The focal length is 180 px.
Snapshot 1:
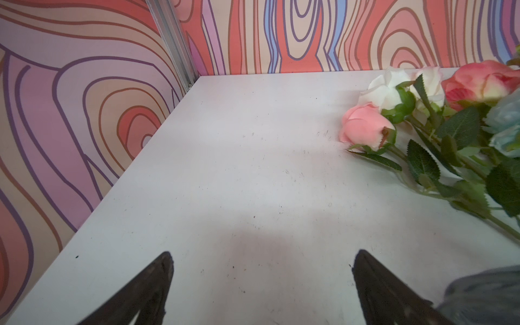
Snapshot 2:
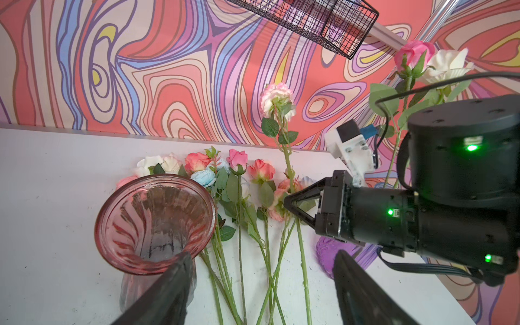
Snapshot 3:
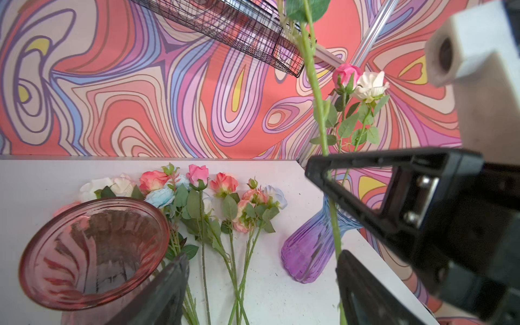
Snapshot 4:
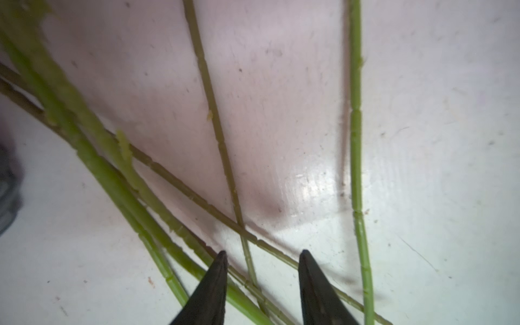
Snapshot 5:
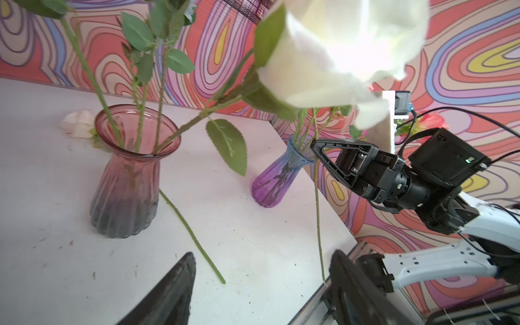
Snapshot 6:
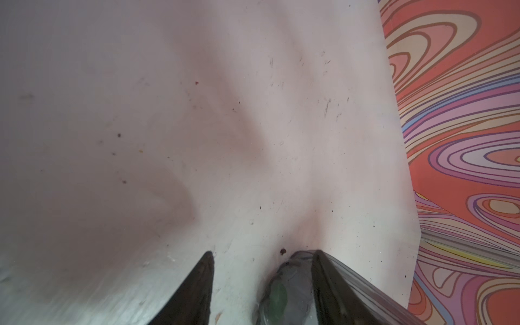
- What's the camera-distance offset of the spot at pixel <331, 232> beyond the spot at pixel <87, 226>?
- 5.8 inches
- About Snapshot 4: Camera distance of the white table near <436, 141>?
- 3.9 inches
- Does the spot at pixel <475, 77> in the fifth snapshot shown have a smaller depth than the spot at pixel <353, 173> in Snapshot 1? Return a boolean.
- False
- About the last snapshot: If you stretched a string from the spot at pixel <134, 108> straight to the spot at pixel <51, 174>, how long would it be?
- 1.5 inches
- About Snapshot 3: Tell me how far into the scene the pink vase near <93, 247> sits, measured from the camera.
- 7.4 inches
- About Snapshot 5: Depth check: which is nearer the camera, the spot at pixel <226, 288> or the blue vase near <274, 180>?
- The spot at pixel <226, 288>
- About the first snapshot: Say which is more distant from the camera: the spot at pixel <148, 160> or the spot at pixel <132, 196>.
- The spot at pixel <148, 160>
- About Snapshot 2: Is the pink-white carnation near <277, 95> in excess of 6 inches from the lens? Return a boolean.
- True
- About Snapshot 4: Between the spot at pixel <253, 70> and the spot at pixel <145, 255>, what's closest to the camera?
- The spot at pixel <253, 70>
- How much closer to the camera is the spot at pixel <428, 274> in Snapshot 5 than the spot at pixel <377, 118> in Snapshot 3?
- 11.2 inches
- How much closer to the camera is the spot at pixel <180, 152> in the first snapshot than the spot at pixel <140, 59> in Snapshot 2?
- 6.9 inches
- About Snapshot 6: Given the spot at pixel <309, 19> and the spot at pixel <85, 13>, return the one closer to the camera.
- The spot at pixel <85, 13>
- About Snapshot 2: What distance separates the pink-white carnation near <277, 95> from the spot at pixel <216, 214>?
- 9.3 inches
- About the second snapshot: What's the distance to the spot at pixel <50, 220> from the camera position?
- 12.5 inches
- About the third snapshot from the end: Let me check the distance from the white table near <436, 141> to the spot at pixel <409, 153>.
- 0.6 inches
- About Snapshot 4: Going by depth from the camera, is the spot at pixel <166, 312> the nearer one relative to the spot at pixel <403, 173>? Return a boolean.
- False
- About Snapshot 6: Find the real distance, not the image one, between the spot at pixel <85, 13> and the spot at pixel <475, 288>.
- 41.4 inches
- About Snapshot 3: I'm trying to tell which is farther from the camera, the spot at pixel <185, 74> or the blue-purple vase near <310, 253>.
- The spot at pixel <185, 74>
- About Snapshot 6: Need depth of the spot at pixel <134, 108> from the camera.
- 3.4 inches
